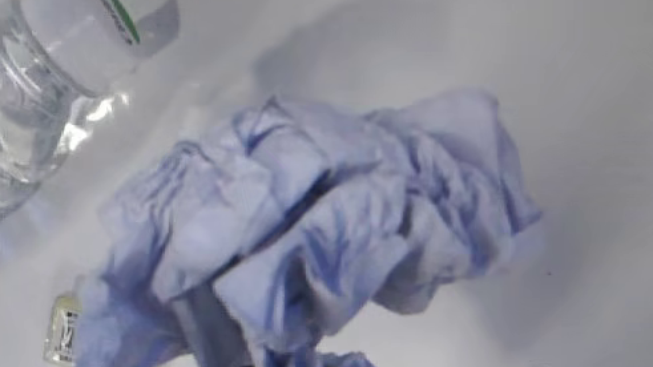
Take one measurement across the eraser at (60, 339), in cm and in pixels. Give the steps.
Real span ≈ 2.3 cm
Opposite edges: (57, 365), (66, 293)
Span in pixels = √((66 − 57)² + (365 − 293)²) = 73 px
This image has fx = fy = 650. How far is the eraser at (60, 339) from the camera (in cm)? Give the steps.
Distance = focal length × real span / span in pixels = 650 × 2.3 / 73 = 20.5 cm
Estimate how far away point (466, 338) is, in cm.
18.2
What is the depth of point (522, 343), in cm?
17.9
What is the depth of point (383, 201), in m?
0.097
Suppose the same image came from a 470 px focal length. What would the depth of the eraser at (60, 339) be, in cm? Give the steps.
Distance = focal length × real span / span in pixels = 470 × 2.3 / 73 = 14.8 cm
